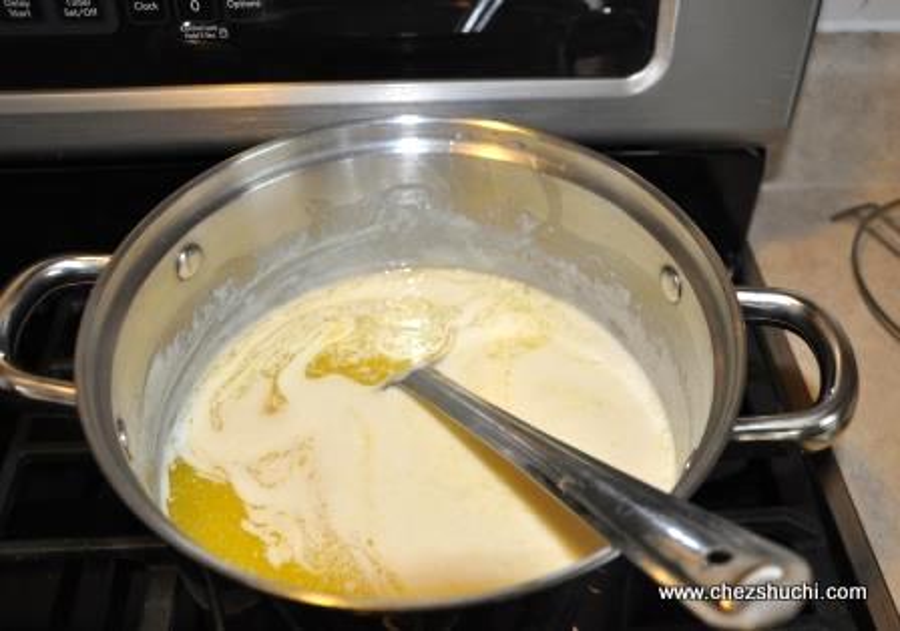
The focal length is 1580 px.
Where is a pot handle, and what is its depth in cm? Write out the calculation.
Position in the image: (826, 358)
Edges: (790, 292), (818, 449)
Size in pixels = √((818 − 790)² + (449 − 292)²) = 159 px
Real size ≈ 6.0 cm
Distance from the camera = focal length × real size / size in pixels = 1580 × 6.0 / 159 = 59.6 cm
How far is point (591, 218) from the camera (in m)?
0.72
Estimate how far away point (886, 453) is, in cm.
69.6
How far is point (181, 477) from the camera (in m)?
0.71
